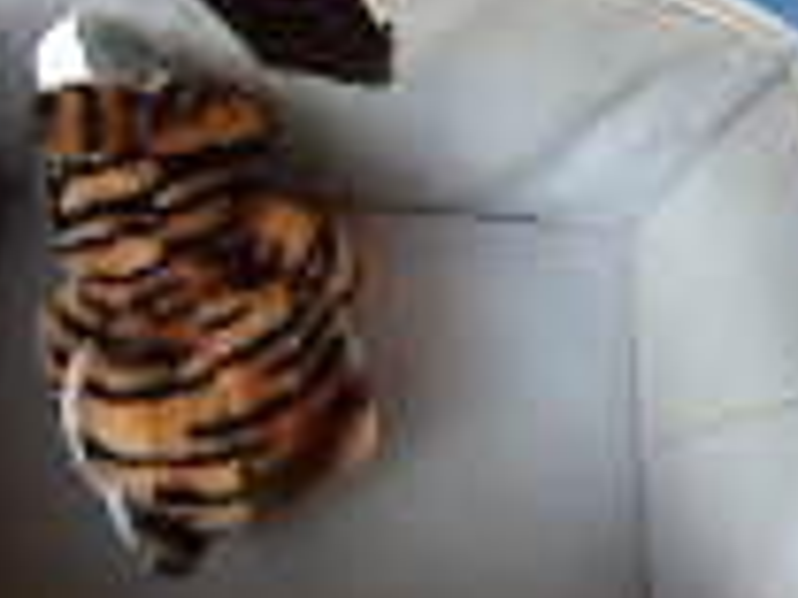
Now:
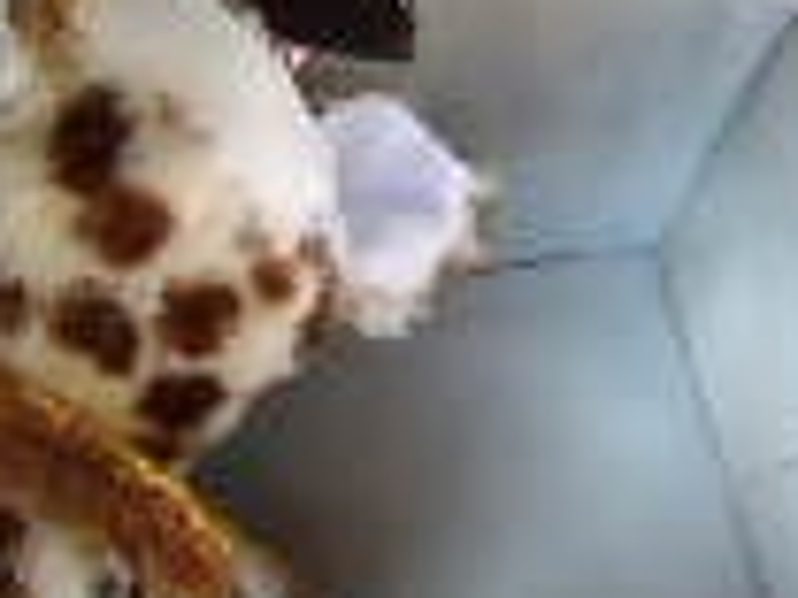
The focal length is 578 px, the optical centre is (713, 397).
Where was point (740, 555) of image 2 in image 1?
[632, 503]
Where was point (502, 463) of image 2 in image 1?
[451, 376]
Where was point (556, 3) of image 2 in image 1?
[593, 22]
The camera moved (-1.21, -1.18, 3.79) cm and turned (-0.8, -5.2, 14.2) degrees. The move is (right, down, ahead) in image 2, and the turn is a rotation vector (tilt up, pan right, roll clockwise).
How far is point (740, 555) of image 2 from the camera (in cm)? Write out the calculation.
In image 1: (632, 503)
Lens distortion: small
Without the rotation = (632, 503) rotated by (0.8, 5.2, -14.2) degrees = (712, 504)
Disparity in y = 504 - 555 = -51 px
Pixels from centre = 504 - 397 = 107 px
Depth = (focal length * move down - pixels from centre * move ahead) / disparity = (578 * (-1.18) - 107 * 3.79) / (-51) = (-682.04 - 405.53) / (-51) = -1087.57 / (-51) = 21.3 cm
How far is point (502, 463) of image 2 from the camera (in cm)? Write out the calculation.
In image 1: (451, 376)
Lens distortion: too large to triangulate
Depth by eye ≈ 20.2 cm
